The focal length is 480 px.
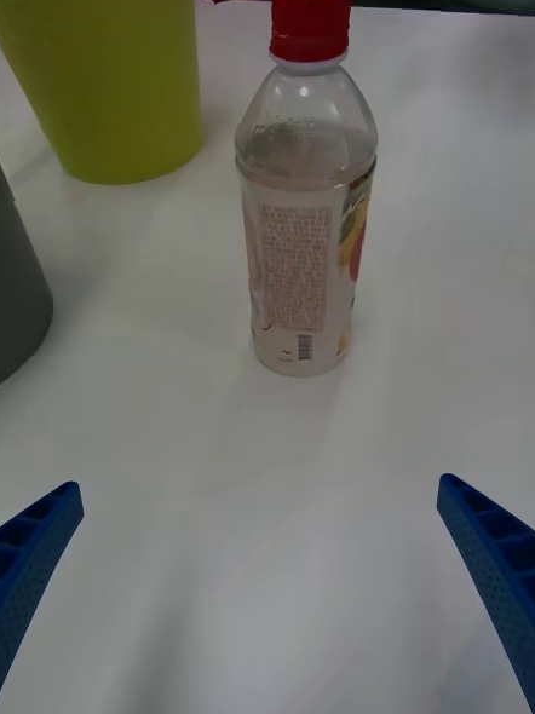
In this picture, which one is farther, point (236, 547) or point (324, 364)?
point (324, 364)

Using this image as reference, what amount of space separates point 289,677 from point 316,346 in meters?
0.172

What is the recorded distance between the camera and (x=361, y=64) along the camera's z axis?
0.607 meters

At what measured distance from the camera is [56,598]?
0.230m

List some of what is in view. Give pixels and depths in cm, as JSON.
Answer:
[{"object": "green bin", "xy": [102, 65], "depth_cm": 38.1}, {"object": "plastic bottle", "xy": [304, 197], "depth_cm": 21.3}, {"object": "gray bin", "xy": [1, 284], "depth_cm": 27.5}]

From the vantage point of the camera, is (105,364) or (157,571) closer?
(157,571)

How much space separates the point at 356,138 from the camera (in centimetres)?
20.5

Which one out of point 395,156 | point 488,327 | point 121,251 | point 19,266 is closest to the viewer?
point 19,266

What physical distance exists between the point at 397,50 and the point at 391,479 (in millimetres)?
612

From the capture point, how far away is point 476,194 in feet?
1.400

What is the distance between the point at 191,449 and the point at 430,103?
19.00 inches

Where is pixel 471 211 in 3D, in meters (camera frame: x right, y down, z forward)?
(0.177, -0.127, 0.412)

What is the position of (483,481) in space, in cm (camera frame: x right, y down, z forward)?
(12.0, 6.9, 26.4)

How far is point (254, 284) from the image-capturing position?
271mm

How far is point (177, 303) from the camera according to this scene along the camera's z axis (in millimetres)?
353

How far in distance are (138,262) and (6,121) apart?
349 mm

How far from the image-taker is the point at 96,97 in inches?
15.77

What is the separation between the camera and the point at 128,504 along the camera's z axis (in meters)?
0.258
